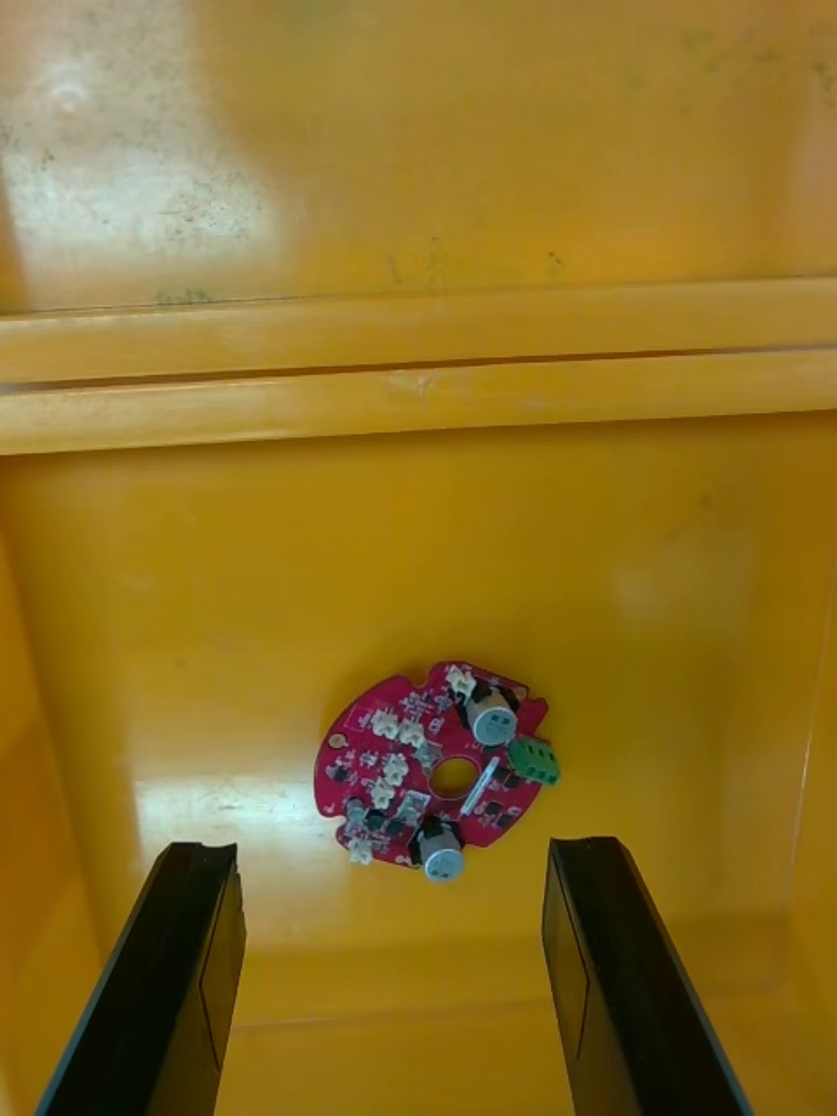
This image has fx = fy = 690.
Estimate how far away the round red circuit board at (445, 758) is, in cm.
26.2
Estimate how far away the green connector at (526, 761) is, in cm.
26.1
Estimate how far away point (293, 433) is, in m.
0.168
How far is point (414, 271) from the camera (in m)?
0.218
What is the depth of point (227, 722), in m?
0.260
